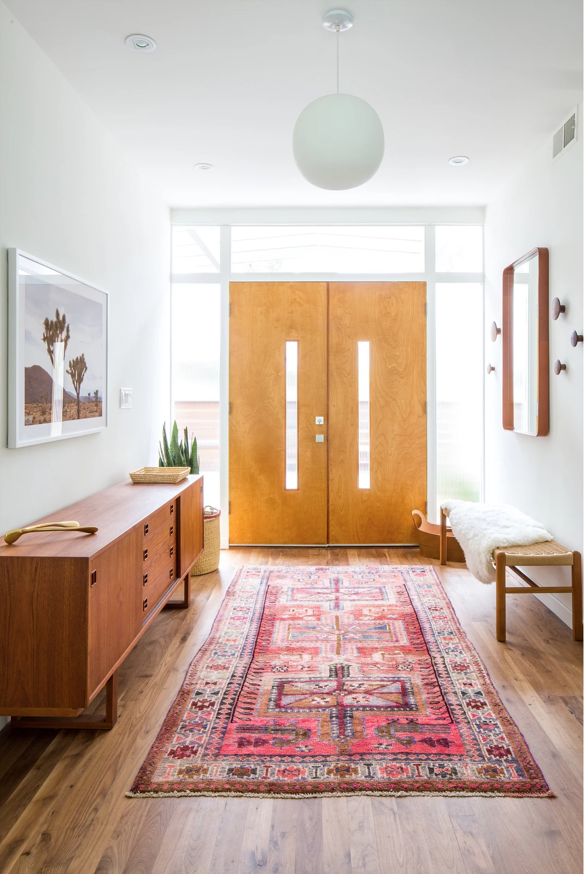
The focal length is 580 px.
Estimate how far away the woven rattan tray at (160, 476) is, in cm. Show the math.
Edge pixels: (129, 474), (188, 474)
Real size ≈ 33.8 cm
Apparent size = 188 - 129 = 59 px
Distance = focal length · real size / apparent size = 580 · 33.8 / 59 = 332.3 cm
